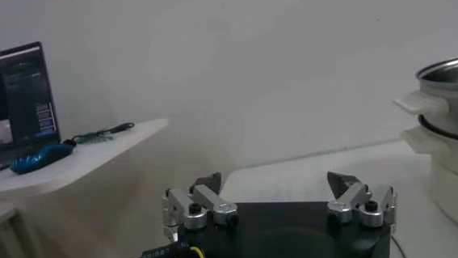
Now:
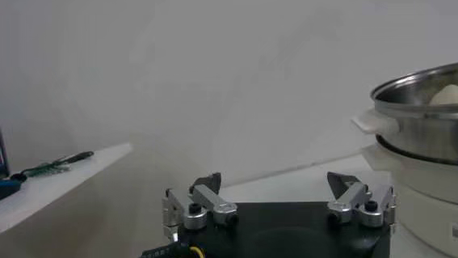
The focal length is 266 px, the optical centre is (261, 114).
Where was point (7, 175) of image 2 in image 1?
[59, 141]
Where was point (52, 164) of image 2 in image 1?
[97, 133]
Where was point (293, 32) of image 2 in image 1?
[332, 12]
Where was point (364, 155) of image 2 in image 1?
[406, 138]
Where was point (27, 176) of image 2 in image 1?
[77, 142]
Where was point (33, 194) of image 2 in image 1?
[84, 157]
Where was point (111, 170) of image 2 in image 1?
[147, 143]
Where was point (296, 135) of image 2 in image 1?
[329, 118]
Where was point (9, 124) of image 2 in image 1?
[59, 96]
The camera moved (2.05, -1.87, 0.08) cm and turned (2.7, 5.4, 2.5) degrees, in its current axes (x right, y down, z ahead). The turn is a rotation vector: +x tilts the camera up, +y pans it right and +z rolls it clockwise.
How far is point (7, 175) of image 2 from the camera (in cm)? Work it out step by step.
Match in image 1: (59, 141)
Lens distortion: small
Corrected for the turn = (59, 141) rotated by (-2.7, -5.4, -2.5) degrees = (16, 167)
Parallax in x = 16 - 7 = 9 px, too small to triangulate
Depth by eye ~ 57.9 cm
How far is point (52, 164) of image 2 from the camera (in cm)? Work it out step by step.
Match in image 1: (97, 133)
Lens distortion: small
Corrected for the turn = (97, 133) rotated by (-2.7, -5.4, -2.5) degrees = (61, 156)
Parallax in x = 61 - 52 = 9 px, too small to triangulate
Depth by eye ~ 57.9 cm
